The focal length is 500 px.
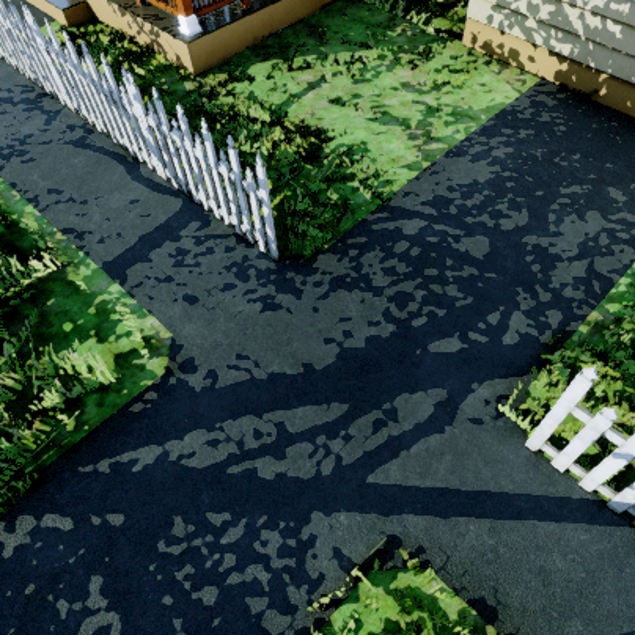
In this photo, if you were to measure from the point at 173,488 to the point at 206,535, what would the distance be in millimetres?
451

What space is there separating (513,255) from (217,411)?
310cm

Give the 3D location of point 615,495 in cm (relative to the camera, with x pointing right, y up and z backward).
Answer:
(208, -125, -329)

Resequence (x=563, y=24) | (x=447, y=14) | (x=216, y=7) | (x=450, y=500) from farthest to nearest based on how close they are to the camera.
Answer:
(x=447, y=14), (x=216, y=7), (x=563, y=24), (x=450, y=500)

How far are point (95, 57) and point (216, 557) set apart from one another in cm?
683

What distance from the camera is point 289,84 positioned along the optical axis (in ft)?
22.2

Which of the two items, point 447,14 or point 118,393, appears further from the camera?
point 447,14

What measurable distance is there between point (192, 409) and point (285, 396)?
2.47 ft

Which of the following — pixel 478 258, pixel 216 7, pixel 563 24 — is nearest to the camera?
pixel 478 258

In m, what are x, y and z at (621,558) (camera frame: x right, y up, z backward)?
(2.08, -1.65, -3.17)

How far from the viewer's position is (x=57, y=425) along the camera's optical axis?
160 inches

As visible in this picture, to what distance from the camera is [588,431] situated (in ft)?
10.2

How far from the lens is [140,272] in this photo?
4985mm

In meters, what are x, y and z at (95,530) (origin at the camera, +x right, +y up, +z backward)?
(-1.58, -1.54, -3.52)

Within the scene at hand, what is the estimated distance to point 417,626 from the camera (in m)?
3.00

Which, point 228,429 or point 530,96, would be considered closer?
point 228,429

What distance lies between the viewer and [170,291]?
15.8 ft

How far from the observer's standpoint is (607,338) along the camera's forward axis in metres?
4.20

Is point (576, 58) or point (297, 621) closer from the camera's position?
point (297, 621)

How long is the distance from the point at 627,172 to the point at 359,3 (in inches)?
188

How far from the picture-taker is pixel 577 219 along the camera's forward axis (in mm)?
5056

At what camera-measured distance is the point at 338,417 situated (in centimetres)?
393

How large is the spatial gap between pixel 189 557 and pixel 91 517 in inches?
31.5
